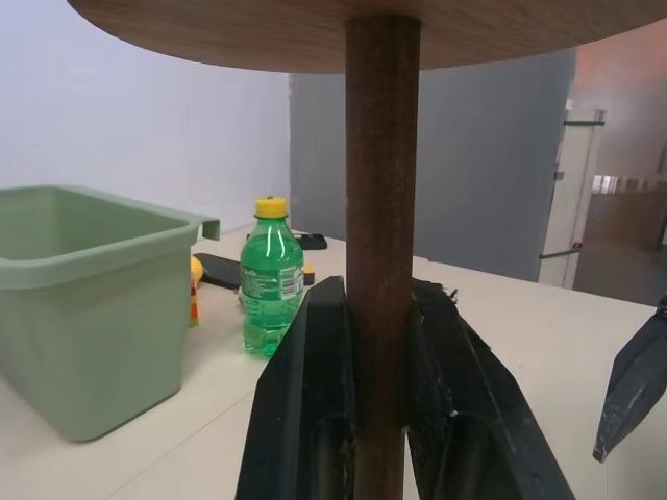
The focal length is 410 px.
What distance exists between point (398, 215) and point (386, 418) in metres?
0.040

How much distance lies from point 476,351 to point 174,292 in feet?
0.924

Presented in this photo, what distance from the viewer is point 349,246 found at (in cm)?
7.8

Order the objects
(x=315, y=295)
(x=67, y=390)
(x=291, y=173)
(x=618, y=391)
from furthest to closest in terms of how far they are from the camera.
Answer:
(x=291, y=173) → (x=67, y=390) → (x=618, y=391) → (x=315, y=295)

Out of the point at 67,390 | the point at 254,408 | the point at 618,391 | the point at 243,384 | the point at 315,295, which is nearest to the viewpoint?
the point at 254,408

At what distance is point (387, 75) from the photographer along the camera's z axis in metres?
0.073

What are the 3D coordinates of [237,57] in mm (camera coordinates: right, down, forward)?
(-25, -50, 104)

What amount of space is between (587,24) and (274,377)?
0.086 m

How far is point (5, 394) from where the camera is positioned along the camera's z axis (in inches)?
13.22

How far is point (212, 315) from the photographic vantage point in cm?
47.7

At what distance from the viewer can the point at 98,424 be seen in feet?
0.953

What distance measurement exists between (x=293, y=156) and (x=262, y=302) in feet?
1.950

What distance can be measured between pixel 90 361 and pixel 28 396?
0.094m

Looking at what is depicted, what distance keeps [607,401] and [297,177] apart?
822mm

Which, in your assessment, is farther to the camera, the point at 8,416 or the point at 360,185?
the point at 8,416

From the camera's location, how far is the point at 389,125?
73 mm

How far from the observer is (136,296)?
0.281m

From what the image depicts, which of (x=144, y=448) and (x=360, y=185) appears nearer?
(x=360, y=185)

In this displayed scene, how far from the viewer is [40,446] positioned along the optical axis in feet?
0.961

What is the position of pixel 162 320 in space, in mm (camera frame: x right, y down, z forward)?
(-129, 52, 308)

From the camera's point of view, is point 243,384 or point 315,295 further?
point 243,384

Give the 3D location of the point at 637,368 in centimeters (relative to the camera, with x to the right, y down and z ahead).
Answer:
(11.3, 4.3, 15.0)

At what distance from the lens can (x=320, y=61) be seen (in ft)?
0.349
